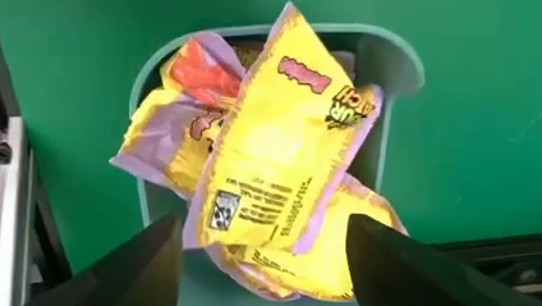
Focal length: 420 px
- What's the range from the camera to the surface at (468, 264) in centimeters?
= 25.6
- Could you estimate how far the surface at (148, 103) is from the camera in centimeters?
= 13.5
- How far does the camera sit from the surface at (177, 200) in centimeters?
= 18.0
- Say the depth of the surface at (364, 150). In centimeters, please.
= 19.3
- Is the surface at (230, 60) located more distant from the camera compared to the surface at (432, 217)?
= No.
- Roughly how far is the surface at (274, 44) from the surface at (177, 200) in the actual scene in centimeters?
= 8.4
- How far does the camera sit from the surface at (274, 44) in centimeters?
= 13.1
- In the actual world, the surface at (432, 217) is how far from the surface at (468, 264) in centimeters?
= 3.4
